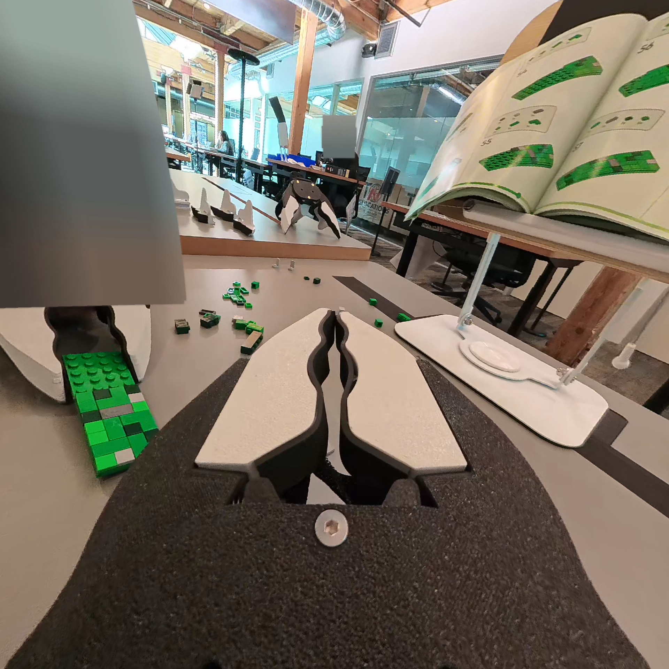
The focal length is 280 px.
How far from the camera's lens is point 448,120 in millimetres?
3982

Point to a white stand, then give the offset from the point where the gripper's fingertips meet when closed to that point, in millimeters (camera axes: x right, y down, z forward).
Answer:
(507, 376), offset (196, 58, 175)

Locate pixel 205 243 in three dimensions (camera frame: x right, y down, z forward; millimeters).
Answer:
(-216, -153, 472)

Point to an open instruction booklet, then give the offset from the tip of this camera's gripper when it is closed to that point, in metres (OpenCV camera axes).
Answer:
(564, 119), offset (0.209, -0.185, 0.111)

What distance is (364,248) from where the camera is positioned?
26.20 inches

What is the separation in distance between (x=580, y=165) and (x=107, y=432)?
40.5cm

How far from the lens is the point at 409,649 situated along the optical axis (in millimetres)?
38

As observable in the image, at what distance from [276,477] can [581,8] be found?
49.2 cm

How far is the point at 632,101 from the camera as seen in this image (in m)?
0.228

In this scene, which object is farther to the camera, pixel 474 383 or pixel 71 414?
pixel 474 383

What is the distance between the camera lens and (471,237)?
5.622 ft

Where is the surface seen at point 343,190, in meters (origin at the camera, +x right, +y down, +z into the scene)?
(0.100, -1.685, 3.283)

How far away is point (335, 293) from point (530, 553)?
0.417 m

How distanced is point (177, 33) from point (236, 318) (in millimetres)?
7545

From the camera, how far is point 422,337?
0.372m

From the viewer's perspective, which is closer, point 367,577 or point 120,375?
point 367,577

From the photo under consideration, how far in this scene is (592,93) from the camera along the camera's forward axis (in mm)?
251

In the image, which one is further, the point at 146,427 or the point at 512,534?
the point at 146,427

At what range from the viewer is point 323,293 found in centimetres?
44.5
